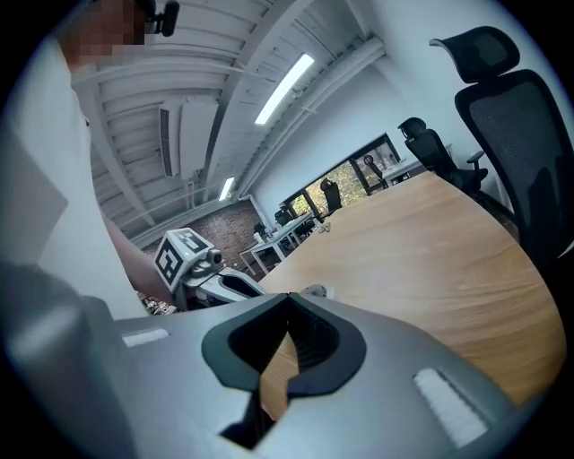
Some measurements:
Seen from the camera, the surface at (201, 232) lies at a depth of 3.88 meters.
The surface at (305, 165) is at a depth of 3.21 meters.
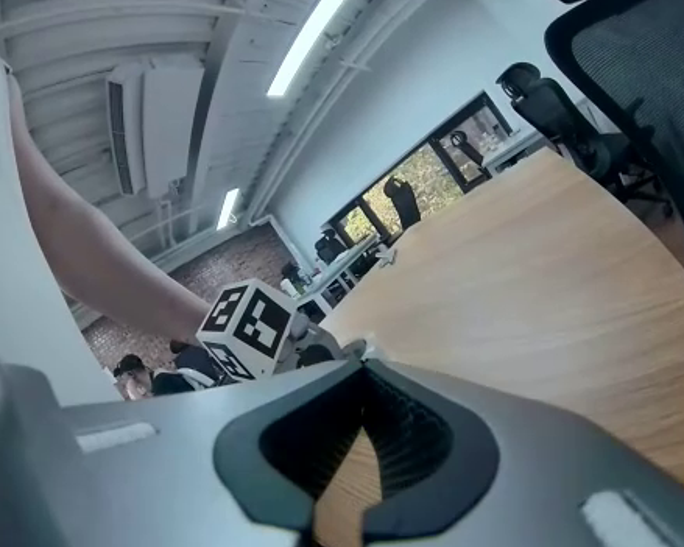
Seen from the camera, the surface at (271, 229) lies at a depth of 4.97 meters.
The surface at (563, 136) is at a depth of 0.83 meters.
